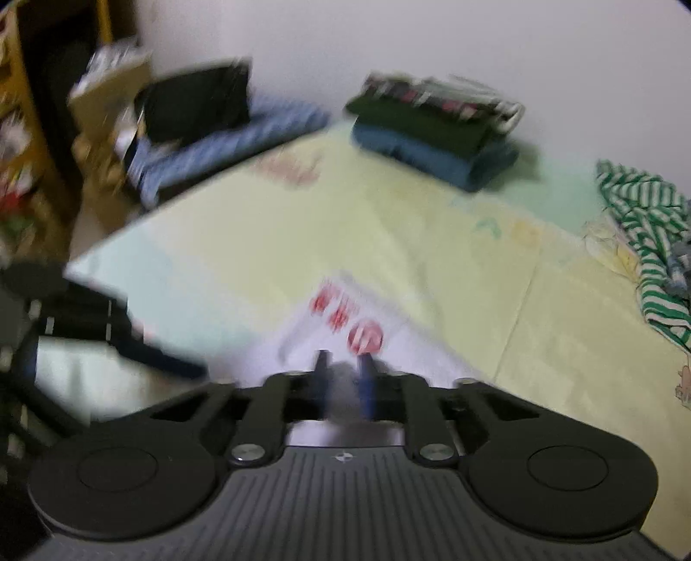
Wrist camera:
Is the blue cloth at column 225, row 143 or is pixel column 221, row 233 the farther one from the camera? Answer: the blue cloth at column 225, row 143
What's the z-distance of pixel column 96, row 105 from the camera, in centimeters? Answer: That's 82.3 centimeters.
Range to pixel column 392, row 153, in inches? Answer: Close to 16.8 inches.
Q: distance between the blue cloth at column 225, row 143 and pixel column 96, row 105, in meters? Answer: My estimate is 0.867 meters.
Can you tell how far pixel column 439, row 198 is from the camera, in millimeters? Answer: 378 millimeters, roughly.
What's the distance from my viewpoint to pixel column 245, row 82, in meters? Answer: 0.561 meters from the camera.
